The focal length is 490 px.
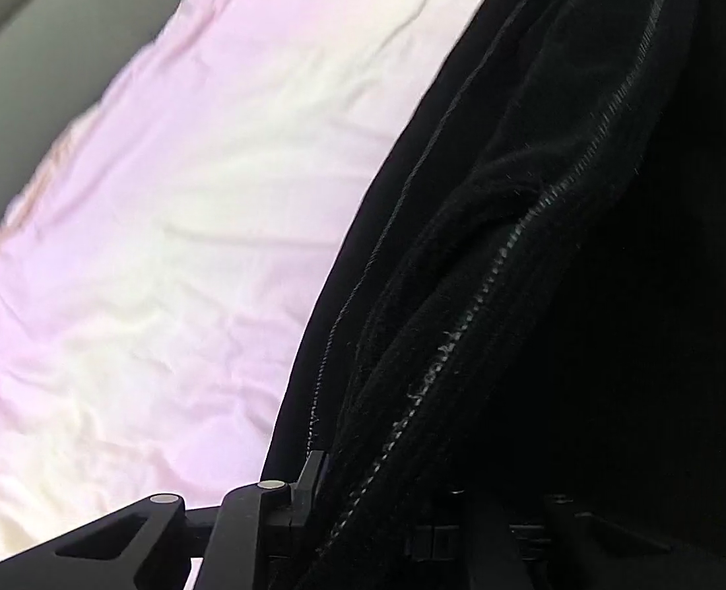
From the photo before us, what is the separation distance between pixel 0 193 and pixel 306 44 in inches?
25.42

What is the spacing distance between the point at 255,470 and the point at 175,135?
0.372m

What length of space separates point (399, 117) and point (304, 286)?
161 mm

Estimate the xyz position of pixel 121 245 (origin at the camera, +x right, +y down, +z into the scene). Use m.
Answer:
(-0.226, -0.052, 0.420)

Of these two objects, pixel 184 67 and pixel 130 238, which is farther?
pixel 184 67

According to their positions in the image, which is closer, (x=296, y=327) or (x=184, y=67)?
(x=296, y=327)

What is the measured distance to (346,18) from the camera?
0.477 m

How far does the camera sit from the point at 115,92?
0.588 meters

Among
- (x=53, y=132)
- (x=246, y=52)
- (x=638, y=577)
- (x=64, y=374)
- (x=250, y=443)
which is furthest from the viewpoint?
(x=53, y=132)

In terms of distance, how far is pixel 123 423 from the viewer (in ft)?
1.050

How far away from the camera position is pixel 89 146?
0.556 m

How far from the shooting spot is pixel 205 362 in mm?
317

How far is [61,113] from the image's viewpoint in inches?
28.91

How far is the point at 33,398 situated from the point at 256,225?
27.0cm

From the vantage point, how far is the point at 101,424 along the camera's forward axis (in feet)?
1.076

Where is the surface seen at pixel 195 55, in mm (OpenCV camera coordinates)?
(-218, -321, 567)

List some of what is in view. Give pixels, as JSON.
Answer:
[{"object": "black pants", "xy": [594, 252]}]

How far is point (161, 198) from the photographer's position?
430mm
